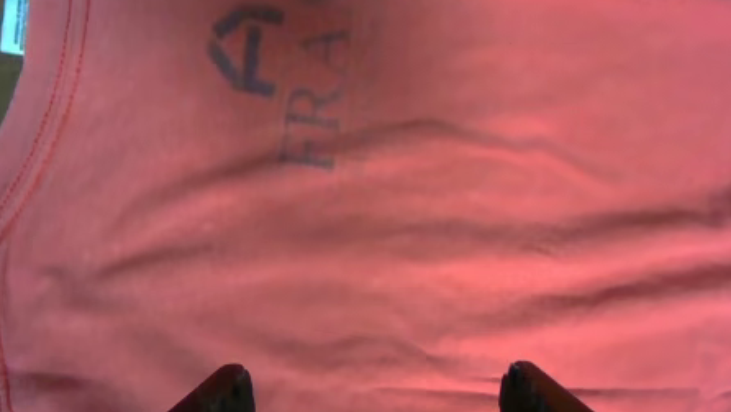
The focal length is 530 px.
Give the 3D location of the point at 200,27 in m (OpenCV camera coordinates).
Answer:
(-0.067, -0.073, 0.218)

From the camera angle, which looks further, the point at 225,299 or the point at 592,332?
the point at 592,332

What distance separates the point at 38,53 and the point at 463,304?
203 mm

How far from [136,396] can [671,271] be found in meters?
0.247

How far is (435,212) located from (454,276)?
30 mm

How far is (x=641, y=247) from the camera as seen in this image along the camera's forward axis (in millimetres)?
248

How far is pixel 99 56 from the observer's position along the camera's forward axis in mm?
213

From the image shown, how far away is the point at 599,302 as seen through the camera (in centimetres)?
24.6

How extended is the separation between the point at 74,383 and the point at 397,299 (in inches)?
5.39

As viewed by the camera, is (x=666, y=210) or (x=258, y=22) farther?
(x=666, y=210)

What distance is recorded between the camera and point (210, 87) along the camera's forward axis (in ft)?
0.721

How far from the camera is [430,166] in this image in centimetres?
23.3

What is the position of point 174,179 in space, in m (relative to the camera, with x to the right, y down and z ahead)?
(-0.078, -0.011, 0.219)

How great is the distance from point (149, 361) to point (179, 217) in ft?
0.200

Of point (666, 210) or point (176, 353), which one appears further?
point (666, 210)

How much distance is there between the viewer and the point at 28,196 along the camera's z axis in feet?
0.697

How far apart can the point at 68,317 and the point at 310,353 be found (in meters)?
0.099

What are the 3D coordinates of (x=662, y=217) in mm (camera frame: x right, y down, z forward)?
(142, 5, 249)

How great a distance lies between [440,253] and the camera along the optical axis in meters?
0.235

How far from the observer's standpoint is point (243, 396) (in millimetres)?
93

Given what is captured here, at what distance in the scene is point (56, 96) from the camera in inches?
8.35
